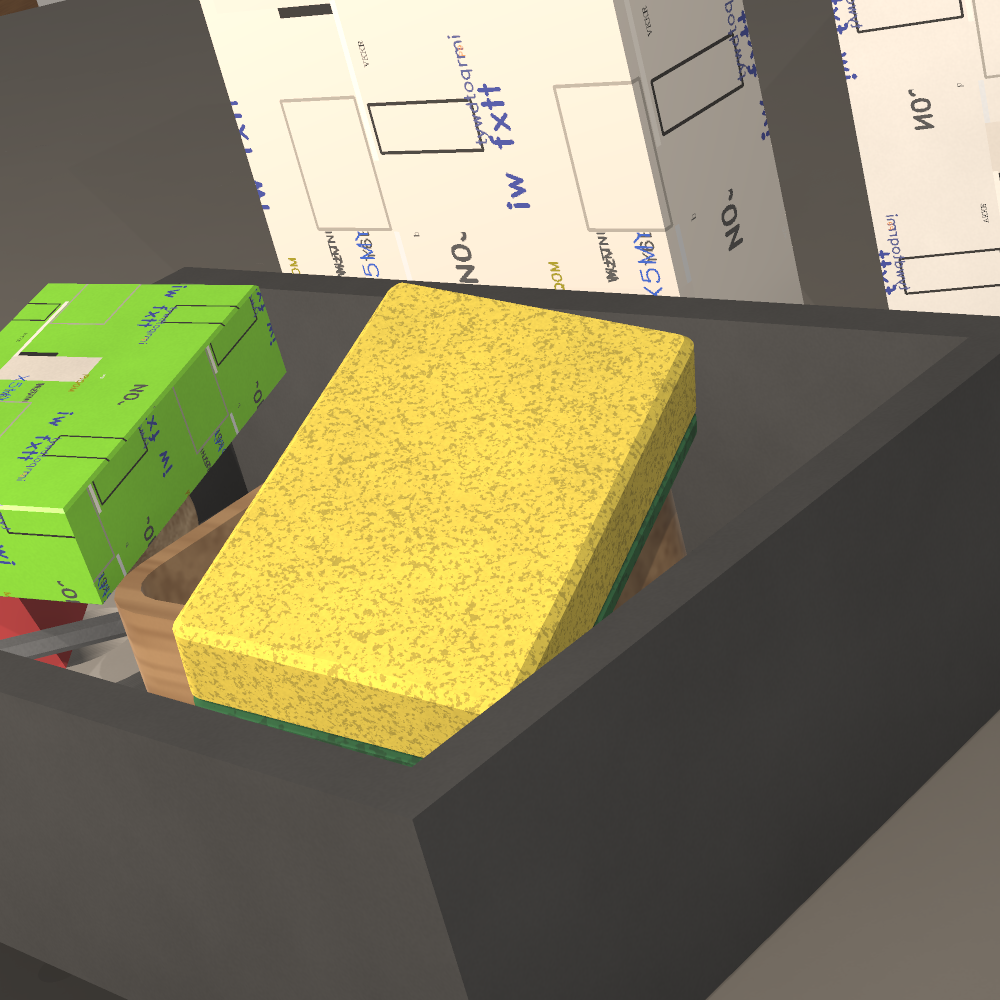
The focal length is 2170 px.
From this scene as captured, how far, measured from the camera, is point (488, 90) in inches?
24.89

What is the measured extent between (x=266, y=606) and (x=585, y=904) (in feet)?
0.295

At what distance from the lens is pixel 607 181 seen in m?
0.620

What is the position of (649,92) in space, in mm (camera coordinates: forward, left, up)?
(605, -42, 113)

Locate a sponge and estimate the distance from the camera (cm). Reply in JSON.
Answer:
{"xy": [441, 521], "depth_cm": 43.6}

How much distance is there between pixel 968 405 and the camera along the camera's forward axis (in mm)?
451

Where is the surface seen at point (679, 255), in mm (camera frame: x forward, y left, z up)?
(622, -51, 70)

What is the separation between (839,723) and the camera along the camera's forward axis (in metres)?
0.430

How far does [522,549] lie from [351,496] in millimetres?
39

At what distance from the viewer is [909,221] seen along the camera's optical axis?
59.2 centimetres

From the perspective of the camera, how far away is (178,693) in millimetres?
505

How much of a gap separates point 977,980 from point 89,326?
11.55 inches

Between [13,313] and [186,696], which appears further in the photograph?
[13,313]

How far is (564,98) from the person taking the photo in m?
0.616

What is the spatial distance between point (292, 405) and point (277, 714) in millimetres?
233

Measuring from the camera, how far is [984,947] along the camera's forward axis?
404 millimetres

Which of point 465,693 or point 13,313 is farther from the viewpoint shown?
point 13,313

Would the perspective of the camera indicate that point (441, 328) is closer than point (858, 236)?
Yes
